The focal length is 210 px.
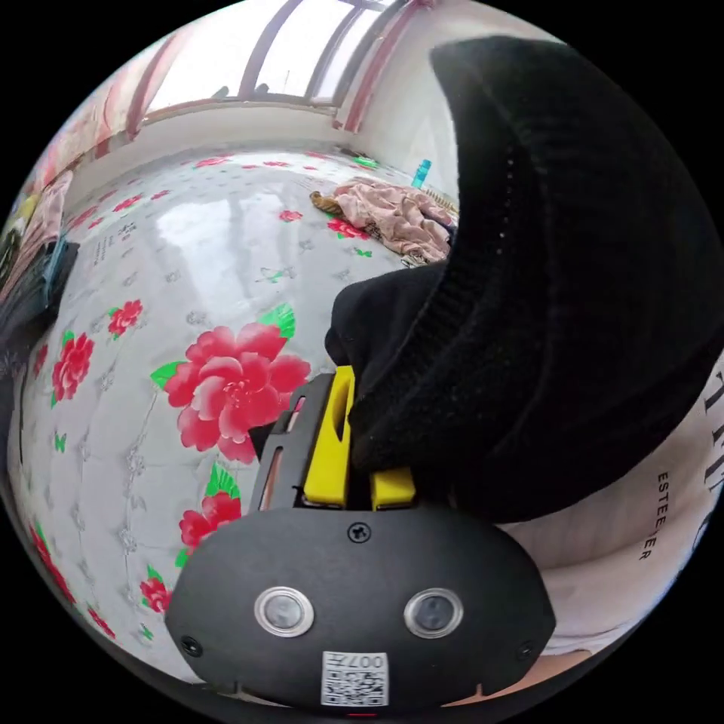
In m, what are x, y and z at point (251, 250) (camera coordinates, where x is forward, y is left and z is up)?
(0.361, 0.234, 0.241)

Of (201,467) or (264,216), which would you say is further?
(264,216)

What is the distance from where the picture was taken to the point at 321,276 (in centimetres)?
38.3

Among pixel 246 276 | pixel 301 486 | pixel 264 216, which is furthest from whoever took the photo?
pixel 264 216

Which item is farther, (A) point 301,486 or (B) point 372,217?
(B) point 372,217

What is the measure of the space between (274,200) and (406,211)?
39.8cm

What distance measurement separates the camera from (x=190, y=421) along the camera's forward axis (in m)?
0.200

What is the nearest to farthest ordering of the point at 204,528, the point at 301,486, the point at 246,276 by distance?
the point at 301,486
the point at 204,528
the point at 246,276

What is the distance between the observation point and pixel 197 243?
0.328 meters

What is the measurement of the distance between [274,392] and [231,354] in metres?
0.084

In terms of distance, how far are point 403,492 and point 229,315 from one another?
0.334 metres

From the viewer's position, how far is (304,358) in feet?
0.952

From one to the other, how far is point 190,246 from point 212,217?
147mm

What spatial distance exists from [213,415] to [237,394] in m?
0.041

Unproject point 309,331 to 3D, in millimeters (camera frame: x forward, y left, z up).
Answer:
(314, 85, 56)

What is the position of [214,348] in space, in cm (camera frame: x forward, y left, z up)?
(25.1, 21.0, 2.7)

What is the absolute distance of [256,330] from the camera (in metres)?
0.285

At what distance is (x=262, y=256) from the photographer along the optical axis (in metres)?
0.362

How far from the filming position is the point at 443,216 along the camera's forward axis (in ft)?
1.776

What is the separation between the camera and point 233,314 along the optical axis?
0.932 ft

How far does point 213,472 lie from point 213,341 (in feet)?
0.578

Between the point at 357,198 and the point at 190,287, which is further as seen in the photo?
the point at 357,198

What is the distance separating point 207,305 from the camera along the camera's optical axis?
275mm
